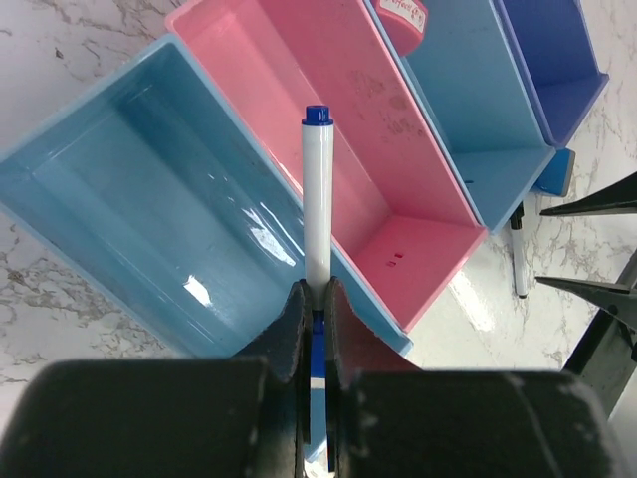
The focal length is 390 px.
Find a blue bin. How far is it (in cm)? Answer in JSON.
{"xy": [144, 183], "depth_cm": 19.0}
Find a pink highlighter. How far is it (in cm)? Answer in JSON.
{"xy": [403, 17], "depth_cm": 18.8}
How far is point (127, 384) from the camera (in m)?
0.034
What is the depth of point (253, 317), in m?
0.231
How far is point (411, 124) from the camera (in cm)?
19.0
